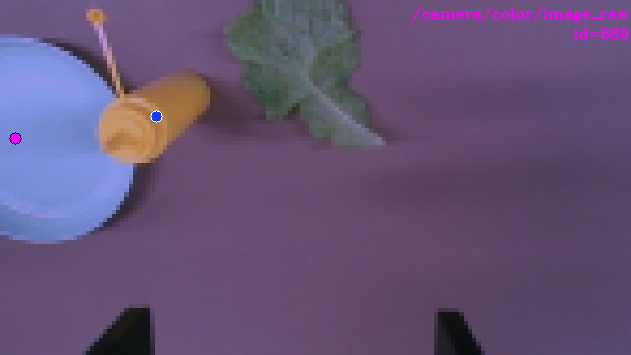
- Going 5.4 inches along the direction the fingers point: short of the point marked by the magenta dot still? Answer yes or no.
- Yes
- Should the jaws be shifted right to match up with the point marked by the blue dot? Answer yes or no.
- No
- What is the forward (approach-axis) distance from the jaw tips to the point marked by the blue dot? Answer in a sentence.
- The forward offset of the point marked by the blue dot from the gripper's fingertips along the gripper's pointing direction is 6.9 inches.
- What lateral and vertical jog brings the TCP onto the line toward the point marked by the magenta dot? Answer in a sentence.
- To line the gripper up with the point marked by the magenta dot, it should move 11.5 inches to the left and 1.3 inches up.
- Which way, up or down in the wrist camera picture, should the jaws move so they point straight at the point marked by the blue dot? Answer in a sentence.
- To point straight at the point marked by the blue dot, the robot's hand shifts in its camera picture up.
